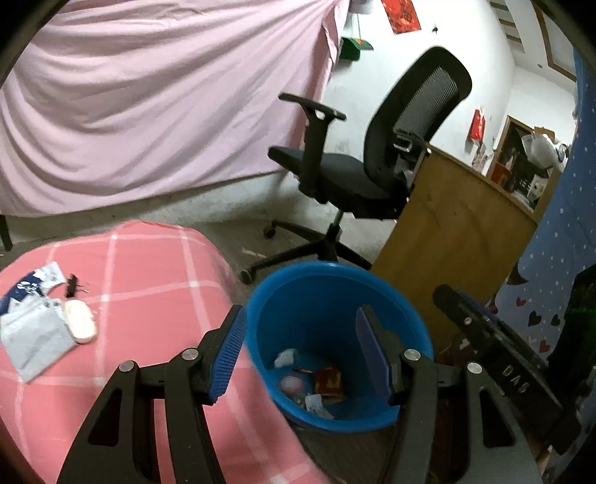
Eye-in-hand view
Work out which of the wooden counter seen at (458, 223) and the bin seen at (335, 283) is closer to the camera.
bin

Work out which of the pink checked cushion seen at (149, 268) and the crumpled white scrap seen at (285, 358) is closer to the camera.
pink checked cushion

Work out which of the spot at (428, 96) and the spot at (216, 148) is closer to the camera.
spot at (428, 96)

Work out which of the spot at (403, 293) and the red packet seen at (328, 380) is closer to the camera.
red packet seen at (328, 380)

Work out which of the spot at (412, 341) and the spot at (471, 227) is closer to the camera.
spot at (412, 341)

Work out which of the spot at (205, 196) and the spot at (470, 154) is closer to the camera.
spot at (205, 196)

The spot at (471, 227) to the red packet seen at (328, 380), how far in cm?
50.6

